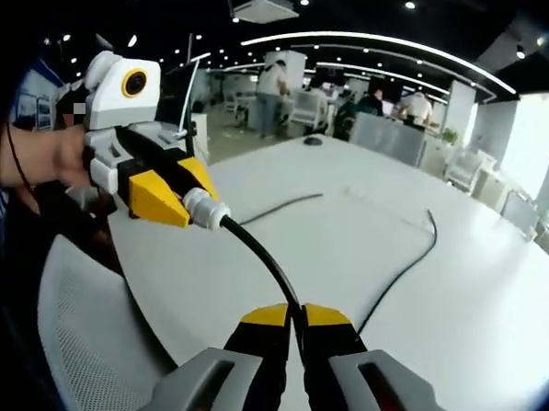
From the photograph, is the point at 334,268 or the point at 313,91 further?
the point at 313,91

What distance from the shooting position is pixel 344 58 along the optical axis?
3878 millimetres

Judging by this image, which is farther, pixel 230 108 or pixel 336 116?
pixel 230 108

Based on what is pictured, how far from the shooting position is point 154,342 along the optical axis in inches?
7.72

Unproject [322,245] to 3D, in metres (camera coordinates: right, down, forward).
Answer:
(0.096, 0.080, 0.379)

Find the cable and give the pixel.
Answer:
(261, 256)

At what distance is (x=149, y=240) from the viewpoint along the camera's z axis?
358 mm

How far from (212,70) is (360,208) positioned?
5.56 metres

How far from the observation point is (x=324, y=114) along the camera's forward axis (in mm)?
2771

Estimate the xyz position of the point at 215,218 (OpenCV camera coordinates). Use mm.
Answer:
(-34, 7, 108)

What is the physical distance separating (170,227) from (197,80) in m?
5.24

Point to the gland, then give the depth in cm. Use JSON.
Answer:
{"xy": [204, 211], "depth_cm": 11.0}

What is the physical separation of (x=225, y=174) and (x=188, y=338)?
1.658 feet

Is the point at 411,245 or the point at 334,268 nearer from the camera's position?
the point at 334,268

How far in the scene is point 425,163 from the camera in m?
2.32

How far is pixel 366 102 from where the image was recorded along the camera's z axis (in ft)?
7.01

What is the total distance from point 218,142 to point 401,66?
15.645 feet

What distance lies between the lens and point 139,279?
0.904 ft

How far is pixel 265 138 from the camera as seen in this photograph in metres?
3.53
